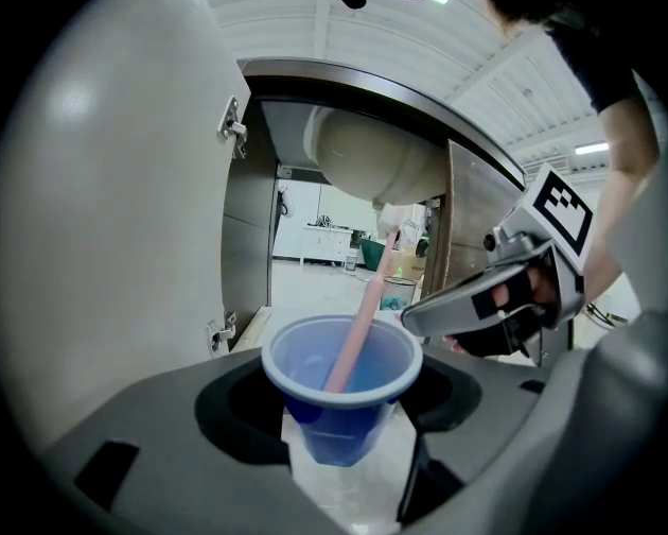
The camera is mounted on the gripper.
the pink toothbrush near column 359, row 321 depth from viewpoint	10.6 cm
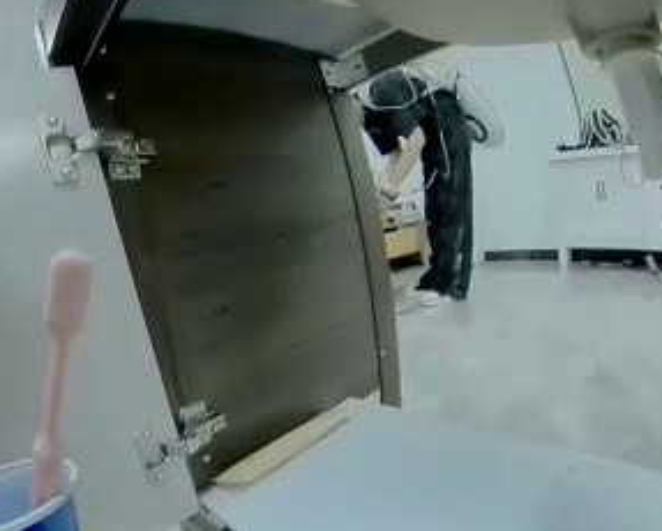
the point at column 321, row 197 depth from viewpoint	51.5 cm
